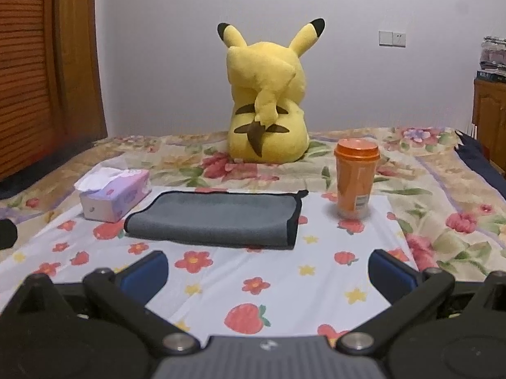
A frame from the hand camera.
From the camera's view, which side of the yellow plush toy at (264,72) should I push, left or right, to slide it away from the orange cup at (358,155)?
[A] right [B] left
[A] right

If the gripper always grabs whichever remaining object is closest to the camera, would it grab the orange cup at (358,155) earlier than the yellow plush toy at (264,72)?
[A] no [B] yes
[B] yes

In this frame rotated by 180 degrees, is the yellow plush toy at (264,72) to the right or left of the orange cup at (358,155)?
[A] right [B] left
[A] right

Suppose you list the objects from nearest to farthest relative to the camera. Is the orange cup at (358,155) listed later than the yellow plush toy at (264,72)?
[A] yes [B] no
[B] no

